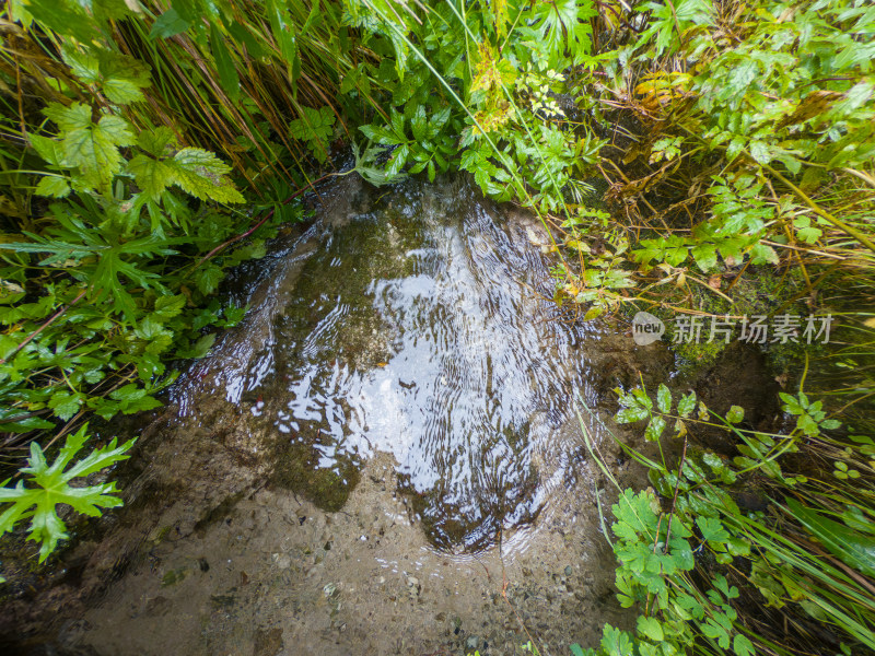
Edge to edge, the green leaf at 202,175 spans 4.0 centimetres.
The distance between the lens and the green leaf at 202,175 is 35.7 centimetres.
To fit around the thin twig at 261,221, the fingers should spread 0.6 centimetres.
